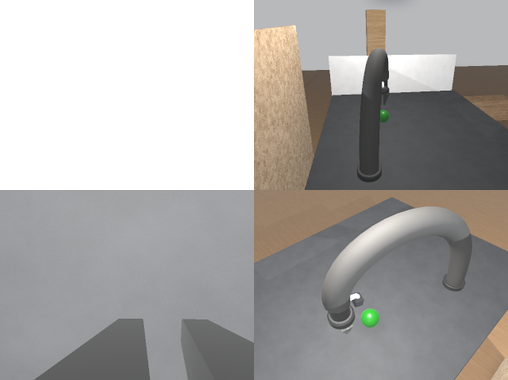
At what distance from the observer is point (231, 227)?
16.1cm

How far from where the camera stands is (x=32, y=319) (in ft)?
0.594

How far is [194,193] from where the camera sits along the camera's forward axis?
6.12 inches

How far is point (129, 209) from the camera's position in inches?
6.26

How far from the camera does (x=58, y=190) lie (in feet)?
0.514

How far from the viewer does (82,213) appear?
0.160 m

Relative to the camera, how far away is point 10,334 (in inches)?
7.26

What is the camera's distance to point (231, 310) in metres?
0.176

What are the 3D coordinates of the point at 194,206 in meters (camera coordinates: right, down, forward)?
(0.032, -0.038, 0.158)

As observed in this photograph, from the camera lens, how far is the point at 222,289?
0.172 m
